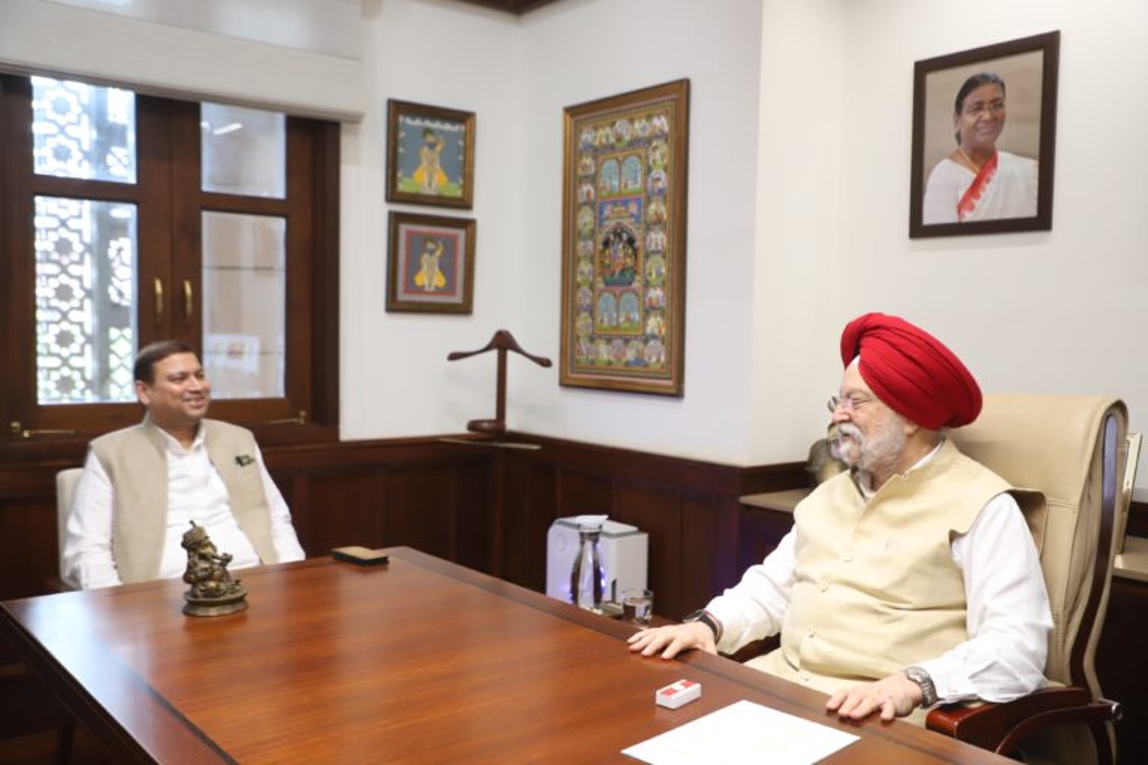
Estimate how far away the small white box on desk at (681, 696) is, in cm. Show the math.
Endpoints: (656, 704), (701, 684)
Real size ≈ 7.8 cm
Size in the image = sqrt((701 - 656)^2 + (704 - 684)^2) = 49 px
Focal length ≈ 1000 px
Depth = focal length * real size / size in the image = 1000 * 7.8 / 49 = 159.2 cm
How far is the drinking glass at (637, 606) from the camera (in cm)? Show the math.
Endpoints: (643, 589), (643, 626)
Real size ≈ 8.8 cm
Size in the image = 626 - 589 = 37 px
Depth = focal length * real size / size in the image = 1000 * 8.8 / 37 = 237.8 cm
